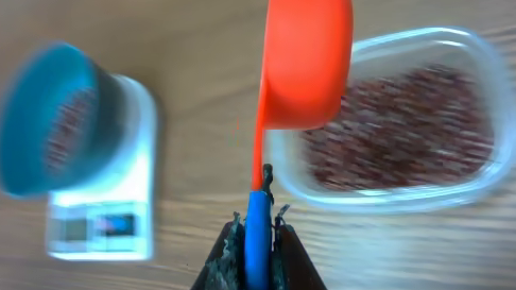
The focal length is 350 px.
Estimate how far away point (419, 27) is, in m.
0.315
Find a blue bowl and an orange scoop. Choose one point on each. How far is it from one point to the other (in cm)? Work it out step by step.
Blue bowl: at (62, 74), depth ≈ 42.2 cm
Orange scoop: at (309, 21), depth ≈ 11.4 cm
Offset across the image ≈ 27.0 cm
Depth offset = 42.2 - 11.4 = 30.8 cm
Distance = √(offset across the image² + depth offset²) = √(27.0² + 30.8²) = 41.0 cm
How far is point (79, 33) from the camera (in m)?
0.564
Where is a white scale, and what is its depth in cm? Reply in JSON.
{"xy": [99, 219], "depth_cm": 39.9}
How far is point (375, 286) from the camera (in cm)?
27.2
